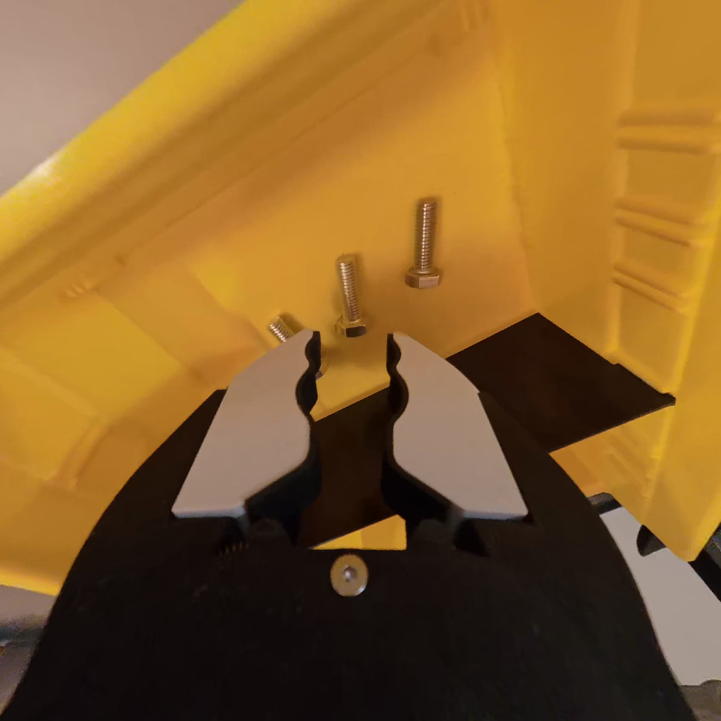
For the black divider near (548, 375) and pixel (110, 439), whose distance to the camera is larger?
When the black divider near (548, 375) and pixel (110, 439) are compared by camera distance, the farther is the black divider near (548, 375).
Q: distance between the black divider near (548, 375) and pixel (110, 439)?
The vector from the black divider near (548, 375) to pixel (110, 439) has a length of 19.5 cm.
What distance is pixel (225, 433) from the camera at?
In camera coordinates, pixel (225, 433) has a depth of 8.0 cm.
